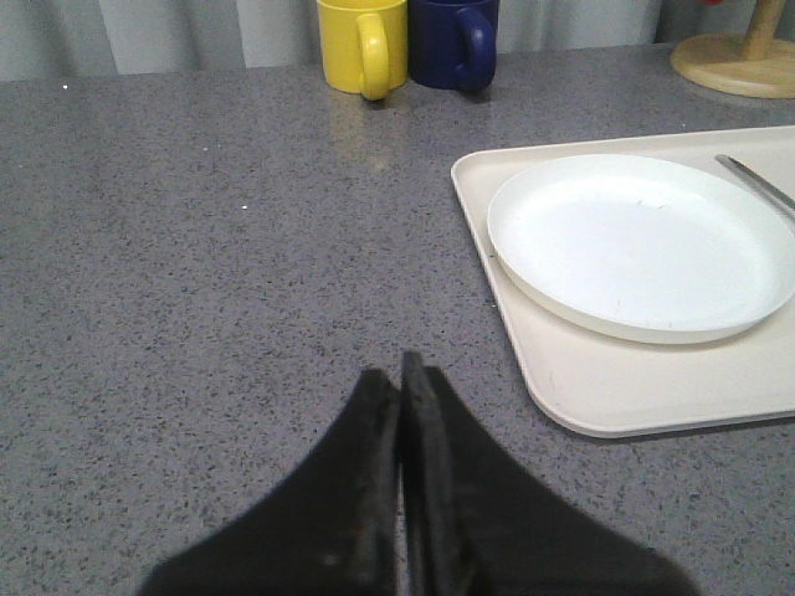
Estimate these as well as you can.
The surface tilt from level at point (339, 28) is 86 deg.
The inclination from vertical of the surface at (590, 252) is 90 deg.
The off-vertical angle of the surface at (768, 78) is 88 deg.
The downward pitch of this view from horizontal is 42 deg.
